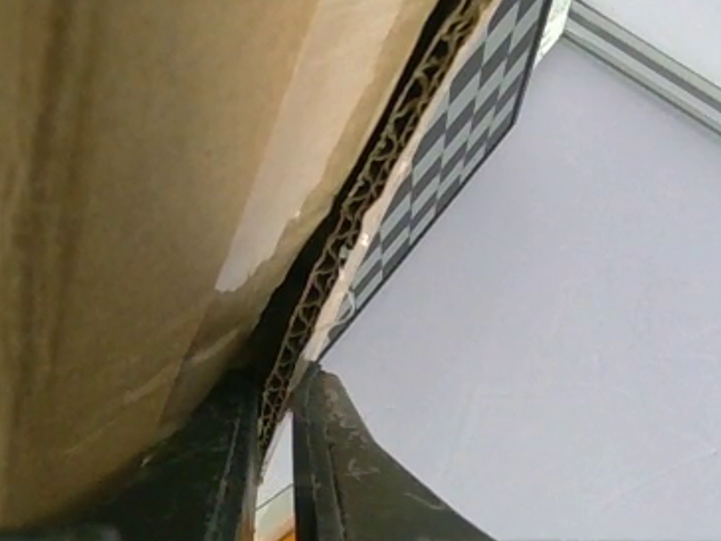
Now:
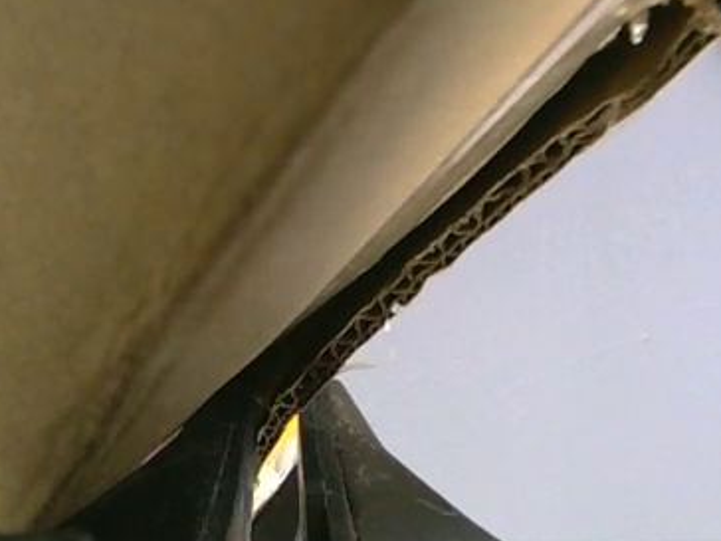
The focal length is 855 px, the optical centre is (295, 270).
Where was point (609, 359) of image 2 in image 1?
[680, 489]
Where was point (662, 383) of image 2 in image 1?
out of view
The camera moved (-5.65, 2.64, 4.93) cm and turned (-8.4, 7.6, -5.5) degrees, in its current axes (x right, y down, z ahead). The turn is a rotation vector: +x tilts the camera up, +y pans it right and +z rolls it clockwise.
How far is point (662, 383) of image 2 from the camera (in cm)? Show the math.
Same point in image 1: out of view, so can't triangulate
Estimated depth ≈ 74.4 cm
